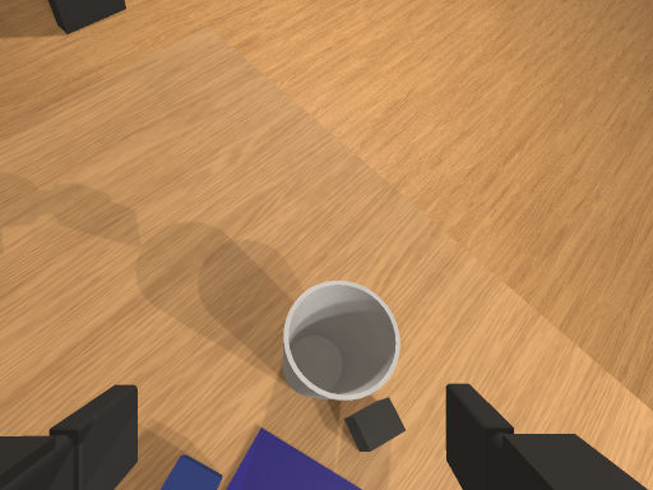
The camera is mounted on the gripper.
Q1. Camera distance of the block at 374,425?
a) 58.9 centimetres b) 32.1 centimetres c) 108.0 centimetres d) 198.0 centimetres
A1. b

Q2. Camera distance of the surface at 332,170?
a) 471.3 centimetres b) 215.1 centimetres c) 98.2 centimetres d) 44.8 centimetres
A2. d

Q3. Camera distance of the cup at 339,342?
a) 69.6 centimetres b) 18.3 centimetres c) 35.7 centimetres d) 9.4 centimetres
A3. c

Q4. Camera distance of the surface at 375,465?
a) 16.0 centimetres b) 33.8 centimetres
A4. b

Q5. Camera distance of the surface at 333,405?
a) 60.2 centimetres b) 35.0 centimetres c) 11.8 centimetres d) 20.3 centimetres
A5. b

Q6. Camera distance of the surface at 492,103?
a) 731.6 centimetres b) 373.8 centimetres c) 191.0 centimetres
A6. c

